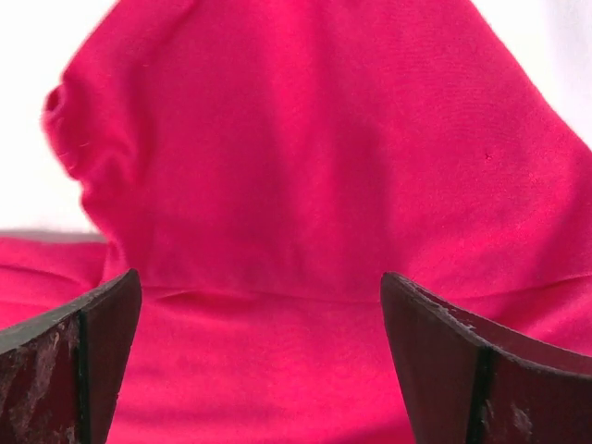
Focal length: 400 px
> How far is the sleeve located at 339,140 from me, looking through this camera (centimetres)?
15.6 cm
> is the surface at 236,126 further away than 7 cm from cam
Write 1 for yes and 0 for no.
1
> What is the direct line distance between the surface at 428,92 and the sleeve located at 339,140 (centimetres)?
3.7 cm
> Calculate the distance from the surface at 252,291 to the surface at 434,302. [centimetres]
8.2 cm
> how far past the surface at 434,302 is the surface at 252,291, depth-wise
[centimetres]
5.8 cm
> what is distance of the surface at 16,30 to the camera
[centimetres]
15.2 cm
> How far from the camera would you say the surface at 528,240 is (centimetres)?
16.4 cm
